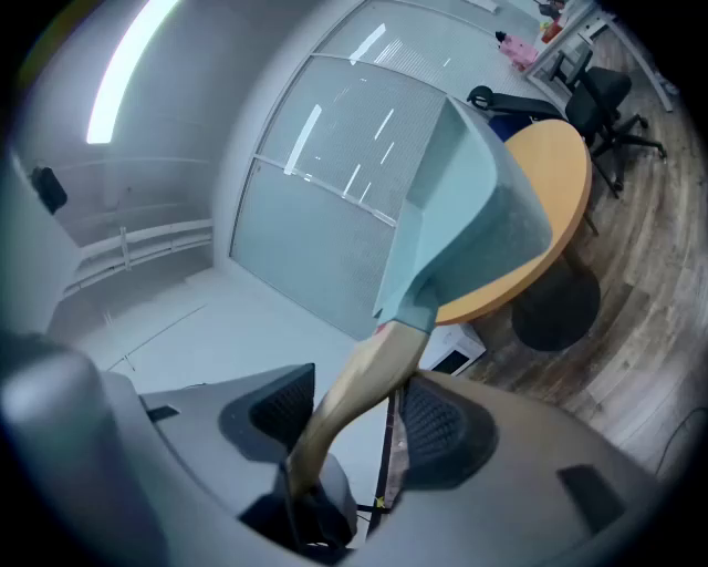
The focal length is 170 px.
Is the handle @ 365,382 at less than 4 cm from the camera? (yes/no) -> no
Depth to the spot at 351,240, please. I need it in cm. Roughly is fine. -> approximately 126 cm
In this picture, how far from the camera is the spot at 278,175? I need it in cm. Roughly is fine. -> approximately 118 cm
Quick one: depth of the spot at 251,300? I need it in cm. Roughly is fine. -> approximately 152 cm
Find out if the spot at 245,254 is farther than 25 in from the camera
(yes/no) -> yes
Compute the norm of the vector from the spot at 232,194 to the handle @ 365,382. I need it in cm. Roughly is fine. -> approximately 190 cm
